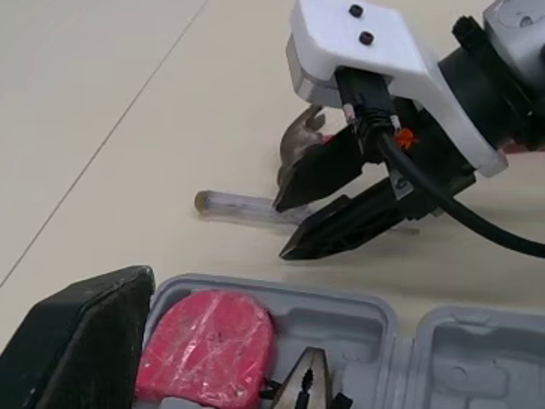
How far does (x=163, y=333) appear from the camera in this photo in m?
0.273

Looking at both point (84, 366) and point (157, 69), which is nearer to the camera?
point (84, 366)

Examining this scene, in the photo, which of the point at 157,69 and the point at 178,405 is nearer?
the point at 178,405

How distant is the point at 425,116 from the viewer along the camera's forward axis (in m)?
0.237

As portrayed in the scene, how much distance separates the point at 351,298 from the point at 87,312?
20.4 cm

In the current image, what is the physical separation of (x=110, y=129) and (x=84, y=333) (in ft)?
1.260

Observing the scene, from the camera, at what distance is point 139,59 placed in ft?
1.653

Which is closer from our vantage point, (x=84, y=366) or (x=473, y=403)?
(x=84, y=366)

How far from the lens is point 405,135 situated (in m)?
0.244

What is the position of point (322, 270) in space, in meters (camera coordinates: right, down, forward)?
(0.026, 0.035, 0.307)

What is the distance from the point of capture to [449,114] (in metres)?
0.229

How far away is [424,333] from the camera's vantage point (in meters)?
0.248

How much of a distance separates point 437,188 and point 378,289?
106 millimetres

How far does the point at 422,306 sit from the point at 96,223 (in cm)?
20.4

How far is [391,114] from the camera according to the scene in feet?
0.666

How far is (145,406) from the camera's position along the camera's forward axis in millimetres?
260

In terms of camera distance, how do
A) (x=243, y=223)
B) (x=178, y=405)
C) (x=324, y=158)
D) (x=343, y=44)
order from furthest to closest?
(x=243, y=223)
(x=324, y=158)
(x=178, y=405)
(x=343, y=44)

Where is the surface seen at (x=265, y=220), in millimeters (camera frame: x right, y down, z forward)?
(-3, 10, 340)

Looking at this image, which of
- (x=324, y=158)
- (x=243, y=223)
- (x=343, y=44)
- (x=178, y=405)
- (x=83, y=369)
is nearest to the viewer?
(x=83, y=369)

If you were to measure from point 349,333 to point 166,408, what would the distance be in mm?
86

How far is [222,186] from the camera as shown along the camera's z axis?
1.210ft

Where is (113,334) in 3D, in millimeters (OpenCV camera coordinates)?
(-22, 18, 81)

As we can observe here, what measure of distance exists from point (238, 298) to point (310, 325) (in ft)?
0.118
